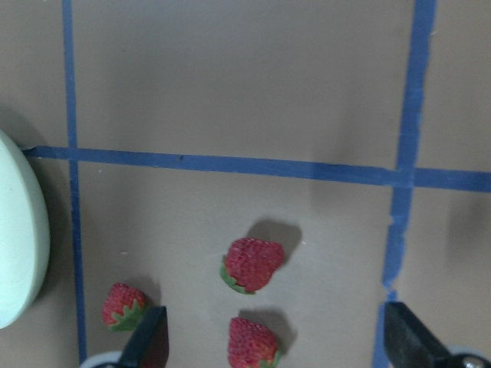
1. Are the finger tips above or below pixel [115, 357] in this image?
above
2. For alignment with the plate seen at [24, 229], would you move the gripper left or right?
left
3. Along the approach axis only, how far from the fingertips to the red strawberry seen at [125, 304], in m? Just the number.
0.086
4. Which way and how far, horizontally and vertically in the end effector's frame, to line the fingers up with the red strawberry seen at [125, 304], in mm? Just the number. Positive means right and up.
[-98, -36]
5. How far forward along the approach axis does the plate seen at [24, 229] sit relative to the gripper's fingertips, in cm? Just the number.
14.3
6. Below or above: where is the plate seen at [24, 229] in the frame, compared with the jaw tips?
above
